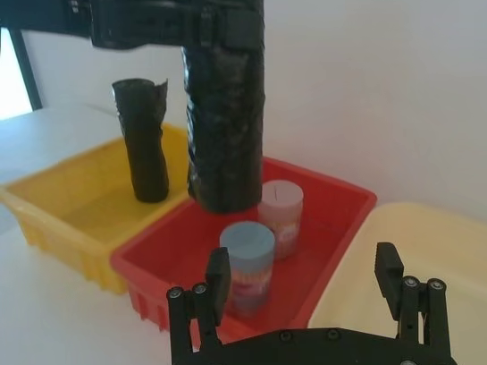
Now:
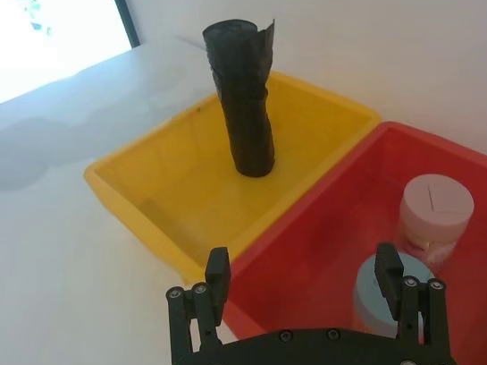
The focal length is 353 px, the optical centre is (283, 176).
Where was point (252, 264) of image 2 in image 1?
[147, 241]
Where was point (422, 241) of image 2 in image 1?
[271, 223]
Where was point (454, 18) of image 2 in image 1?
[293, 87]
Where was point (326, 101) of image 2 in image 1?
hidden
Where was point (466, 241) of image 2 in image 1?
[311, 234]
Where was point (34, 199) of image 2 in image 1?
out of view
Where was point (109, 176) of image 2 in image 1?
[17, 199]
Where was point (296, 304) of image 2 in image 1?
[184, 284]
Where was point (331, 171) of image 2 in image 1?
hidden
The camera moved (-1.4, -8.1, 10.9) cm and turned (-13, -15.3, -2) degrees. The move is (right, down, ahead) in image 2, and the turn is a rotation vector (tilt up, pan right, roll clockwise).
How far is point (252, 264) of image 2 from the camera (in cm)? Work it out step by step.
In image 1: (147, 241)
Lens distortion: small
Corrected for the turn = (147, 241) rotated by (13, 15.3, 2) degrees = (248, 155)
Parallax in y = 155 - 264 = -109 px
Pixels from centre = 155 - 176 = -21 px
Depth = (focal length × move down - pixels from centre × move ahead) / parallax = (353 × (-8.1) - (-21) × 10.9) / (-109) = (-2859.3 - (-228.9)) / (-109) = -2630.4 / (-109) = 24.1 cm
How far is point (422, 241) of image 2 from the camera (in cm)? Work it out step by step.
In image 1: (271, 223)
Lens distortion: small
Corrected for the turn = (271, 223) rotated by (13, 15.3, 2) degrees = (367, 143)
Parallax in y = 143 - 241 = -98 px
Pixels from centre = 143 - 176 = -33 px
Depth = (focal length × move down - pixels from centre × move ahead) / parallax = (353 × (-8.1) - (-33) × 10.9) / (-98) = (-2859.3 - (-359.7)) / (-98) = -2499.6 / (-98) = 25.5 cm
